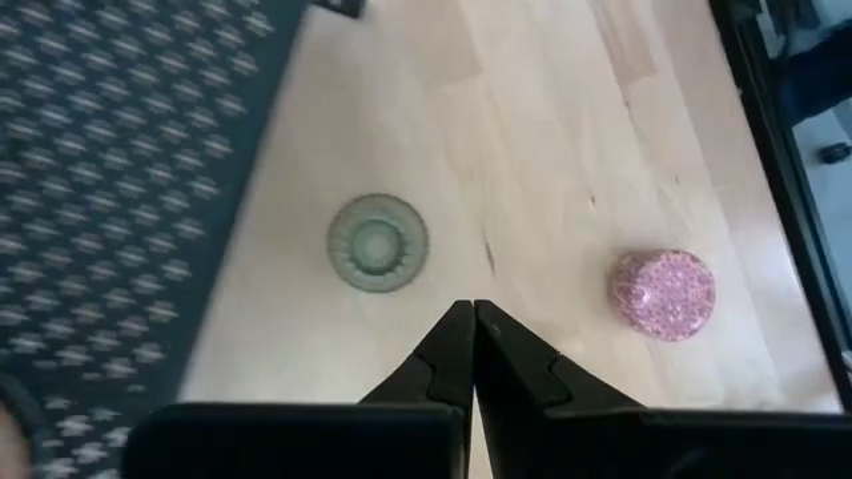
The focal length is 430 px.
Can you estimate how far the olive-green holder located at (380, 240) is from the pink holder located at (664, 293)?
Approximately 7.9 inches
Can you estimate how wide the olive-green holder located at (380, 240) actually is?
Approximately 2.7 inches
What width must the gripper clear to close on the pink holder located at (664, 293)?
Approximately 2.8 inches
What is the distance between the camera and the olive-green holder located at (380, 240)?
Approximately 11.8 inches
